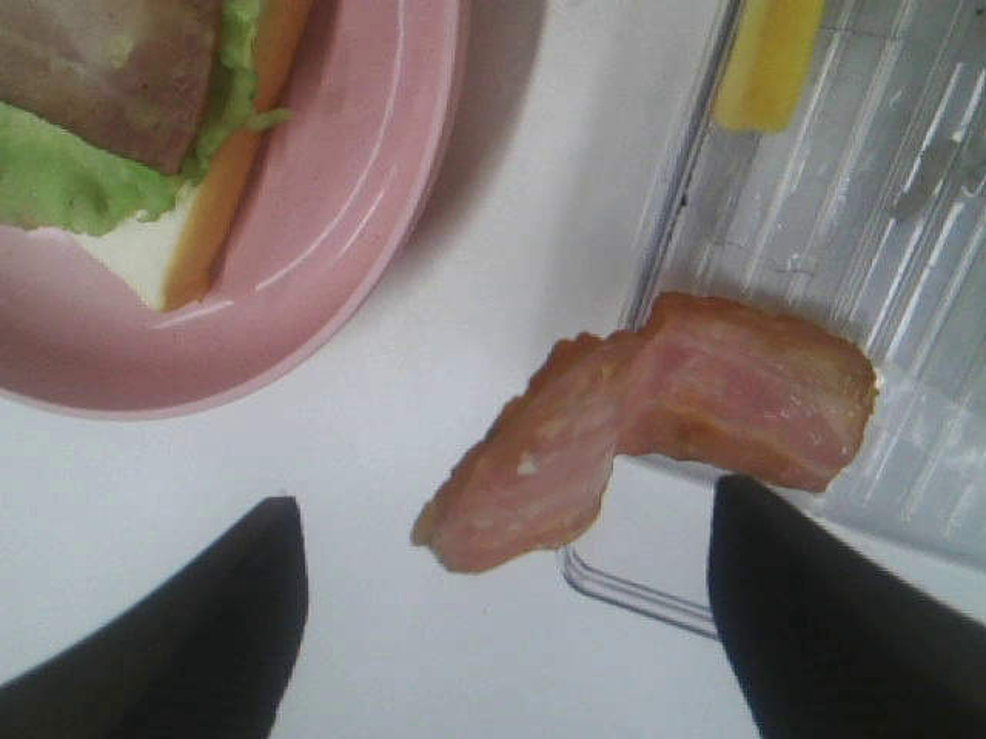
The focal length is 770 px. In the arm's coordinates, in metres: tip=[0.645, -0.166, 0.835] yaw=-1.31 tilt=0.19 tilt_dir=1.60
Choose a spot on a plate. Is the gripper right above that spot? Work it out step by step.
Plate: at (344, 176)
Spot straight below the gripper: (504, 508)
Error right in the picture ≈ -0.052 m
Error up in the picture ≈ 0.045 m
Picture right, in the arm's axes = (cos(yaw), sin(yaw)) = (cos(-1.31), sin(-1.31)) = (0.258, -0.966)
Picture up, in the arm's axes = (-sin(yaw), cos(yaw)) = (0.966, 0.258)
Move = error right × picture right + error up × picture up = -0.052 × (0.258, -0.966) + 0.045 × (0.966, 0.258) = (0.030, 0.062) m
New position = tip + move = (0.645, -0.166) + (0.030, 0.062) = (0.675, -0.104) m
Length of the move = √(0.030² + 0.062²) = 0.069 m
Lined up (within 0.02 m)? 0.069 ≥ 0.02, so no
